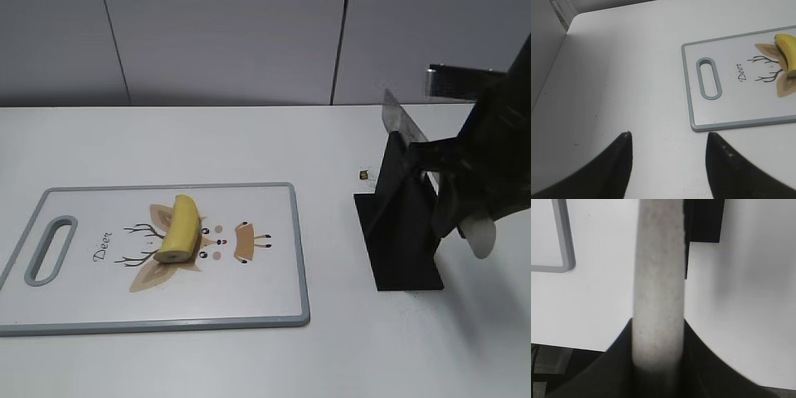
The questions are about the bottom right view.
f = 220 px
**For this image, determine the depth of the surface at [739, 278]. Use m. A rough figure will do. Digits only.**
0.24

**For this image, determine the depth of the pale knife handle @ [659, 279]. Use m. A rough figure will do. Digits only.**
0.06

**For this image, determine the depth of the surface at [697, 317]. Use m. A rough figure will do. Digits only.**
0.27

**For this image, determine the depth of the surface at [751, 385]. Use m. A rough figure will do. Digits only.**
0.07

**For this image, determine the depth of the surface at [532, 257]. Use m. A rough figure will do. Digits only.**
0.26

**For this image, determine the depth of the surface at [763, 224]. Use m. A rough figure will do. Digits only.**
0.22

